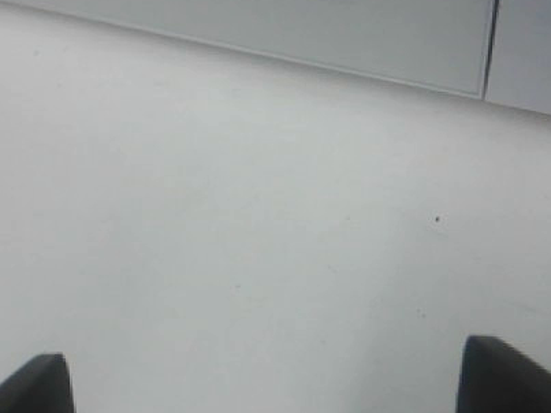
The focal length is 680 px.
checking depth order, the spot at (328, 189) or the spot at (51, 17) nearer the camera? Tell me briefly.

Pretty sure it's the spot at (328, 189).

Can you tell how far the spot at (261, 136) is from the camera in millimetres? Tell me briefly.

Somewhere near 282 millimeters.

distance the spot at (261, 136) and the spot at (409, 58)
[millimetres] Tell me briefly.

Around 72 millimeters, point to point.

